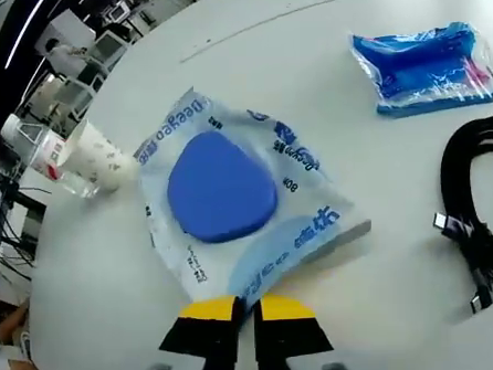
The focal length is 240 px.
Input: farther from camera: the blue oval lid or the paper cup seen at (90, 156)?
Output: The paper cup
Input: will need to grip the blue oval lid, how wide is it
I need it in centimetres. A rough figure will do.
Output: Approximately 7cm
